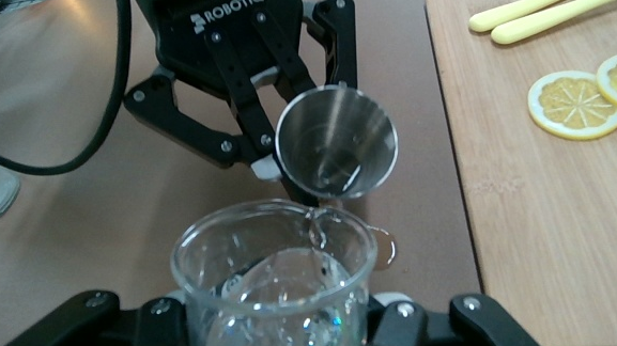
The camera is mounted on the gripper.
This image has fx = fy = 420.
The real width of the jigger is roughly 5 centimetres.
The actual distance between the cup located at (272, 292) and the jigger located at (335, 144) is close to 7 centimetres.
